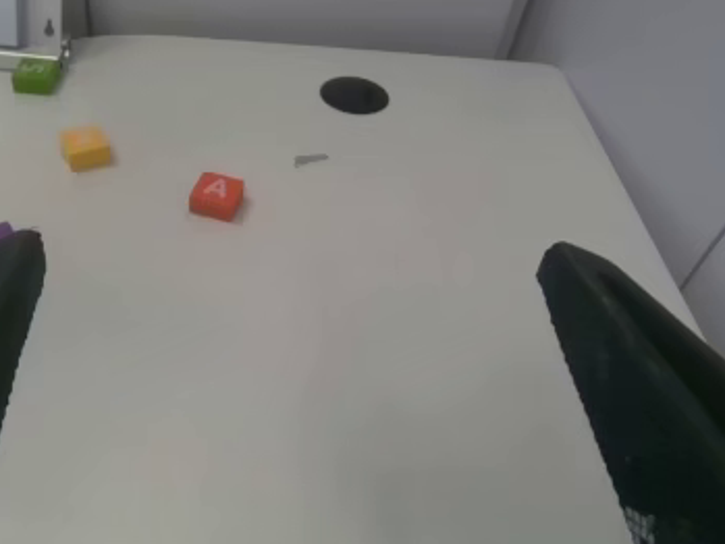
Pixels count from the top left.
- larger camera distance the spot at 374,237 or the spot at 387,21: The spot at 387,21
- depth to the spot at 655,470: 4.0 in
- distance the spot at 387,21 to the spot at 655,470: 24.8 in
- the spot at 514,322 distance from lens: 17.1 in
- lens-to-spot at 21,372 distance: 13.3 in
